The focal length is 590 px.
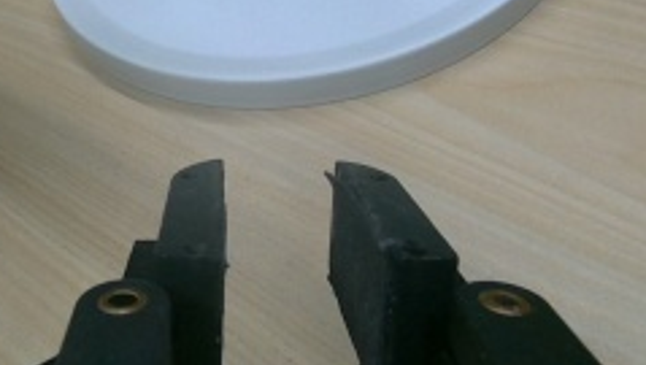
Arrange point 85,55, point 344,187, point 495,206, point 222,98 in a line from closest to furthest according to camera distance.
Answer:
point 344,187, point 495,206, point 222,98, point 85,55

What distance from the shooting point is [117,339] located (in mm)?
59

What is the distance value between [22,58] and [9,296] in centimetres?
10.2

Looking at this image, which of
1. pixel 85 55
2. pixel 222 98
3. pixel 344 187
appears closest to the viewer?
pixel 344 187

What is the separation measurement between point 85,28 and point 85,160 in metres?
0.053

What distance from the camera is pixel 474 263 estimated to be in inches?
6.06

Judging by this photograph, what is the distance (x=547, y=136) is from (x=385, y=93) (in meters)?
0.047

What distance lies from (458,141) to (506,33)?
0.151ft

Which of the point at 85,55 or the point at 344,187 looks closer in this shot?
the point at 344,187

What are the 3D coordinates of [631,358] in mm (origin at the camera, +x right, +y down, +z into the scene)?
(66, 38, 139)

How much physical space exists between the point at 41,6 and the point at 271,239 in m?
0.152

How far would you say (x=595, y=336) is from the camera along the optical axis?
0.143 metres

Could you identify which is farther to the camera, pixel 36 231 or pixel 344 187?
pixel 36 231

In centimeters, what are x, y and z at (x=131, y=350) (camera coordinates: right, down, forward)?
(-2.0, 1.7, 5.8)

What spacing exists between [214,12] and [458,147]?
0.307 ft

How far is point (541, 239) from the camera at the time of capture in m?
0.156

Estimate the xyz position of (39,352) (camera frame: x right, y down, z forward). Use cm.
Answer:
(-7.5, 4.5, 14.6)

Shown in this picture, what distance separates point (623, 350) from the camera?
0.140 metres

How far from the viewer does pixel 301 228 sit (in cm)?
16.3

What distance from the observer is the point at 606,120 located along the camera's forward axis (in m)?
0.175

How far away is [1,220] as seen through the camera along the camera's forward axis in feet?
0.562

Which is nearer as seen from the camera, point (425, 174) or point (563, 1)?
point (425, 174)

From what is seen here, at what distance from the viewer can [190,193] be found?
8.6 cm
